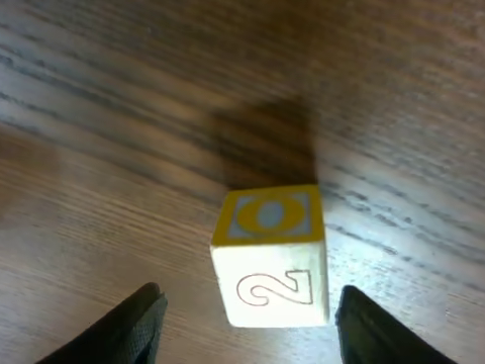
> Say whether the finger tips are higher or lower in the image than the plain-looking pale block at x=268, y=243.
The finger tips are lower in the image.
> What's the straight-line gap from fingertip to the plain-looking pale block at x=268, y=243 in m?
I estimate 0.023 metres.
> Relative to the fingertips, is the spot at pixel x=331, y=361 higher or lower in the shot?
The spot at pixel x=331, y=361 is lower in the shot.
